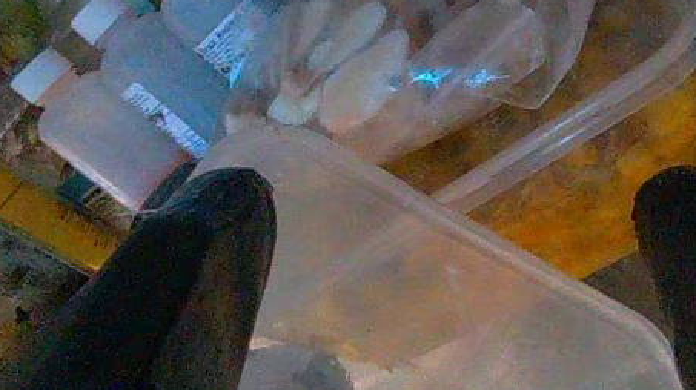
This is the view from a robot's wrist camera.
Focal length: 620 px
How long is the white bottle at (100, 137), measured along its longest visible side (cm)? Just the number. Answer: 7.2
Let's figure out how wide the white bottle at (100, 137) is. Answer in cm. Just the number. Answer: 3.4
